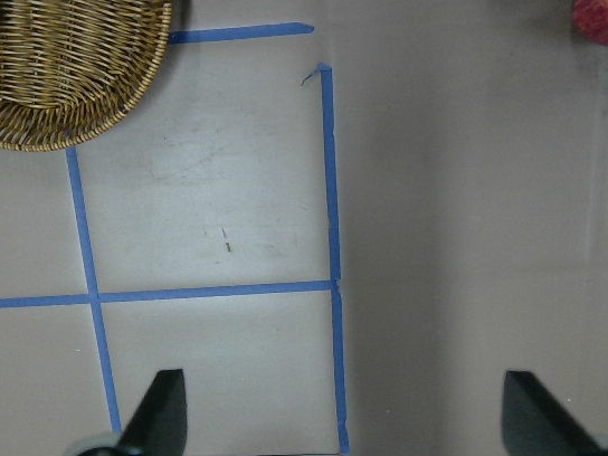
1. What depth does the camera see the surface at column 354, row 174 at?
18.8 in
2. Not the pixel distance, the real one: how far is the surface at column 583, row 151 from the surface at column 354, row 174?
8.1 in
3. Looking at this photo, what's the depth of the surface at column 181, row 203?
19.1 in
